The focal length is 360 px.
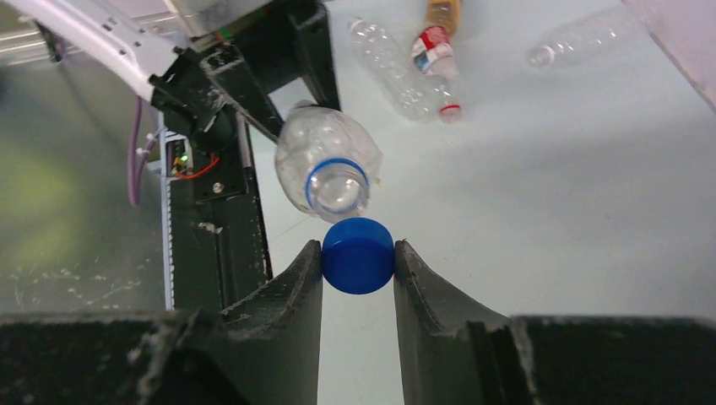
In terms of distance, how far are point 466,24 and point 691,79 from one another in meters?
0.374

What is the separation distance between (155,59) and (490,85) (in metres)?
0.475

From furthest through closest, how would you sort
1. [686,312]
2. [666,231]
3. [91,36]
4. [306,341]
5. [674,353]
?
[666,231] → [686,312] → [91,36] → [306,341] → [674,353]

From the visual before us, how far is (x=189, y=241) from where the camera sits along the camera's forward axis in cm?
47.9

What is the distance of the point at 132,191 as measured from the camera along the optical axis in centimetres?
50.4

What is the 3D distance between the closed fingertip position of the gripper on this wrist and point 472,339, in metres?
0.108

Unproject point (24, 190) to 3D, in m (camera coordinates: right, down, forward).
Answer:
(-0.485, -0.018, 0.517)

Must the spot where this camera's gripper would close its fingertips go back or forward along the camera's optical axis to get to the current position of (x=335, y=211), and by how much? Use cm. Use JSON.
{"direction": "forward", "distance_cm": 3.1}

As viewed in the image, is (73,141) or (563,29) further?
(563,29)

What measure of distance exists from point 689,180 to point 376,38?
49.9 cm

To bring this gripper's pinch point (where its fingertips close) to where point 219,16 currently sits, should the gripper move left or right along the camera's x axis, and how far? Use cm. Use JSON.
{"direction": "left", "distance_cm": 5.9}

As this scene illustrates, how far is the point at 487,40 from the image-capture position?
0.626 meters

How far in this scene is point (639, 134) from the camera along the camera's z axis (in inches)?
21.35

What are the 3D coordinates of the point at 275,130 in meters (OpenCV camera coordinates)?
(-0.058, -0.050, 0.248)

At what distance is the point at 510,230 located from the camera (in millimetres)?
482

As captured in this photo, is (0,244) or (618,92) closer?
(0,244)

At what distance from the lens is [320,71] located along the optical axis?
0.235m

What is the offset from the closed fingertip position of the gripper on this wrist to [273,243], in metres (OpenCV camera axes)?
(-0.114, 0.035, 0.330)

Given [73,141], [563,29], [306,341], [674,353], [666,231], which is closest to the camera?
[674,353]

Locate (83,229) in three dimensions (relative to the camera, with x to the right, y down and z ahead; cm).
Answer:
(-37.9, 3.6, 49.0)

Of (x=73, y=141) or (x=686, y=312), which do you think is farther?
(x=73, y=141)

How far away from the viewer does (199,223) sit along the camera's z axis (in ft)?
1.604

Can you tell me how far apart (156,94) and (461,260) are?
1.358ft

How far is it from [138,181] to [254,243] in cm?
20.1

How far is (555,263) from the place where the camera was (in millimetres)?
463

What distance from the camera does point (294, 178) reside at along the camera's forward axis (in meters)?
0.203

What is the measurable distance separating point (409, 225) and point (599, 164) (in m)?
0.296
